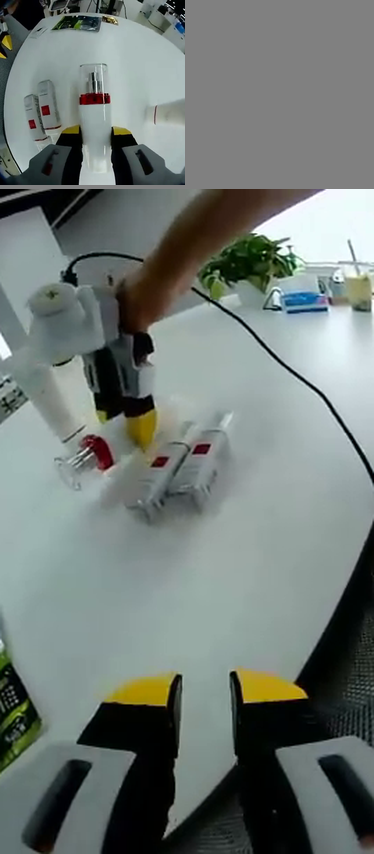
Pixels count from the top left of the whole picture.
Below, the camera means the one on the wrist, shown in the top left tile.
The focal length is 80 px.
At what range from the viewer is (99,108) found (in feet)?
0.289

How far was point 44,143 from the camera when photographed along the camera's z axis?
0.101 meters

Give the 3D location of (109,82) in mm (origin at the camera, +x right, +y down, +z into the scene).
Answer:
(35, -19, 159)

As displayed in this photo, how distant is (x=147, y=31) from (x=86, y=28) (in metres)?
0.294

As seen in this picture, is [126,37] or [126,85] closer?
[126,85]

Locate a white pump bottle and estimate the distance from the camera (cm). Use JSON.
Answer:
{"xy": [94, 115], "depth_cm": 8.7}

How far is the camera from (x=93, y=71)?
0.323 ft

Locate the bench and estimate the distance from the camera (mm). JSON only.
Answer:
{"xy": [146, 65], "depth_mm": 179}

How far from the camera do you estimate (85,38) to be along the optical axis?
0.593 ft

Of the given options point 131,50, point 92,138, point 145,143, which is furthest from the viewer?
point 131,50

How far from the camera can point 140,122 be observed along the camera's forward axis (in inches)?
5.71

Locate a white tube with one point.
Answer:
[182,111]

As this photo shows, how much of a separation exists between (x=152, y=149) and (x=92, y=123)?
20.2cm

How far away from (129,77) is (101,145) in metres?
0.147

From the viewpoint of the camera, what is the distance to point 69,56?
0.165 m

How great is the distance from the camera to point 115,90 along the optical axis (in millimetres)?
156

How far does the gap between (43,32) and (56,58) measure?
0.516ft

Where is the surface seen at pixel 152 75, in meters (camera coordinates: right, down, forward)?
(0.161, -0.045, 0.174)

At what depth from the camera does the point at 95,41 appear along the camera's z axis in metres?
0.181

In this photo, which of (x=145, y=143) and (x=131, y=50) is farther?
(x=131, y=50)

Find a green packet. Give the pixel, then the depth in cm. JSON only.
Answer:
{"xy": [76, 23], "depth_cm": 19.4}
